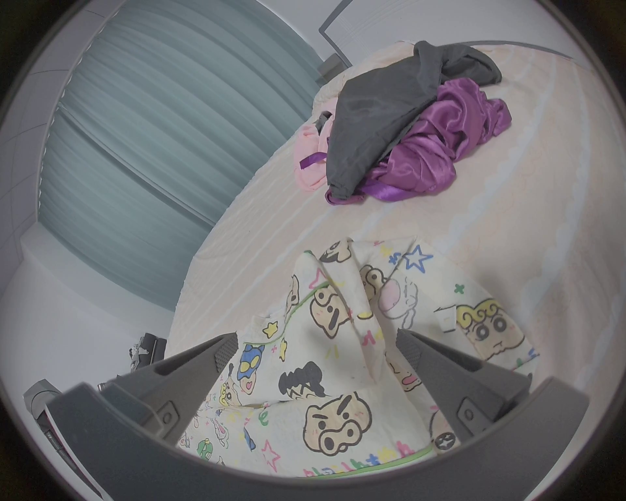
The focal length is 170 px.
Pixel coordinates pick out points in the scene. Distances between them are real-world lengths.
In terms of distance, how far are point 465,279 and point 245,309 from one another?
0.972 ft

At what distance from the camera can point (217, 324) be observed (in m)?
0.322

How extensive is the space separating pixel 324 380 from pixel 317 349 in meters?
0.023

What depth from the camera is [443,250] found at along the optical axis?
0.379ft

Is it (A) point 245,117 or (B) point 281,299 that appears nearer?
(B) point 281,299

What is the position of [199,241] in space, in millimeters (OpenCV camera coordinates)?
(-1132, -99, 1494)

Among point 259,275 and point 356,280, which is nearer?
point 356,280

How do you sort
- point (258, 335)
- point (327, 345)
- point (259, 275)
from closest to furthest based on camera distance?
point (327, 345) < point (258, 335) < point (259, 275)

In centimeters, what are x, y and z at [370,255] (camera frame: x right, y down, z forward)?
(4.9, 0.4, 13.8)

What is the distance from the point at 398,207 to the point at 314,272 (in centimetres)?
11.3

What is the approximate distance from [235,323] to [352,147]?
0.331 meters

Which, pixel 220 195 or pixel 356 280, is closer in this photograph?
pixel 356 280

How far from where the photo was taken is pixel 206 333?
1.121 feet

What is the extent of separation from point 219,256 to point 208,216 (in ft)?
3.568

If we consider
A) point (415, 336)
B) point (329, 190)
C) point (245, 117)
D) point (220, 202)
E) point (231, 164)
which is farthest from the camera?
point (220, 202)

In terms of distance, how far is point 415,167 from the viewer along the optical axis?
0.138m

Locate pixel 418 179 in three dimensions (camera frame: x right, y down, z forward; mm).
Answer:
(103, -69, 140)

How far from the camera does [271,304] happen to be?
0.231 metres

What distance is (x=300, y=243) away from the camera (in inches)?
10.14

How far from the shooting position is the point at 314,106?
0.910 meters

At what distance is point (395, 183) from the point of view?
15.5cm

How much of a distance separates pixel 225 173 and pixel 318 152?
129.9 cm

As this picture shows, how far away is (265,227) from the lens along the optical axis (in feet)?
1.274
